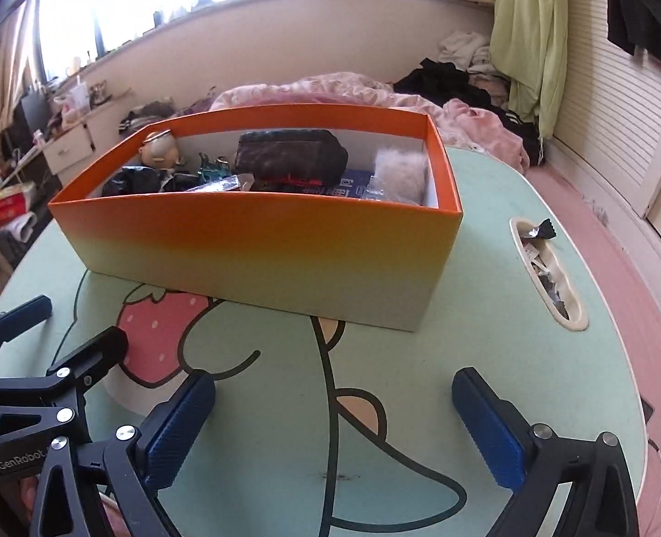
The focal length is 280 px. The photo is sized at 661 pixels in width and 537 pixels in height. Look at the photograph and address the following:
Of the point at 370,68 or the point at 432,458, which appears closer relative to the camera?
the point at 432,458

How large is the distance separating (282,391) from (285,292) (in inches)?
1.71

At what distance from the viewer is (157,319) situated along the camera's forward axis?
5.29 inches

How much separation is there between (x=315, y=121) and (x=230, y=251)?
0.437ft

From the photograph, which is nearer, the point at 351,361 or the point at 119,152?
the point at 351,361

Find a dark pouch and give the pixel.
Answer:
(292,158)

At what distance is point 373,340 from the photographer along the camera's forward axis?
12.4 cm

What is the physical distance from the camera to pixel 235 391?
108 mm

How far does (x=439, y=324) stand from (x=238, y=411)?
100mm

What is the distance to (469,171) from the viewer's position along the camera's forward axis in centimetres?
23.9

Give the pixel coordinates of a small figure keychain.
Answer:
(161, 151)

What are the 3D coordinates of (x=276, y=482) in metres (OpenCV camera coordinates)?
(-0.020, 0.079, 0.082)

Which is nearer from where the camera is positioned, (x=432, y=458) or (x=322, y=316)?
(x=432, y=458)

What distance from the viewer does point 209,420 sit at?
0.10 m

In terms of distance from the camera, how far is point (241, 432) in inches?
3.77

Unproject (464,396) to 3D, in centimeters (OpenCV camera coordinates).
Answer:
(5.0, 4.6, 8.8)

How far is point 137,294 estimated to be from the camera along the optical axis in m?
0.15

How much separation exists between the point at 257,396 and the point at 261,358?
0.059 feet

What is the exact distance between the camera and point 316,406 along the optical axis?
0.10 m
